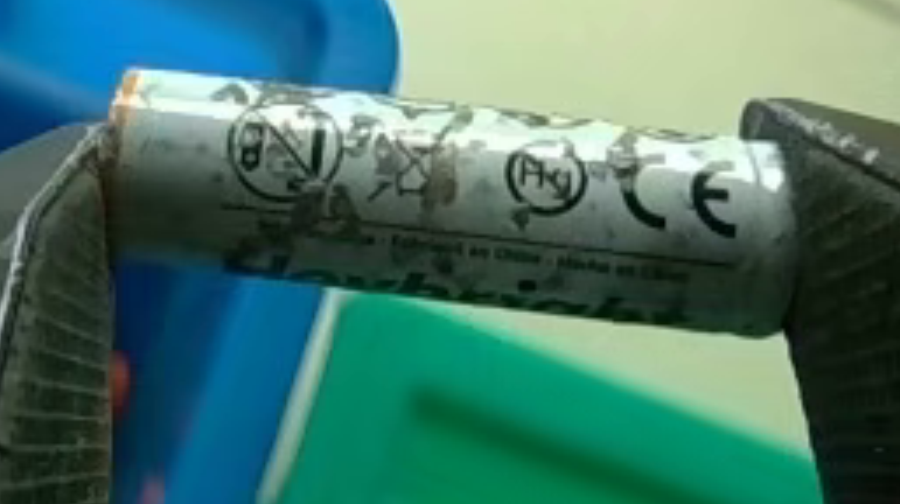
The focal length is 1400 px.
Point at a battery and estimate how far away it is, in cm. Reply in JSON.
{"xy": [450, 204], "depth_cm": 9.5}
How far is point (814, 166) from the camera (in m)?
0.091
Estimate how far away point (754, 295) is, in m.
0.093
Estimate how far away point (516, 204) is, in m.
0.095
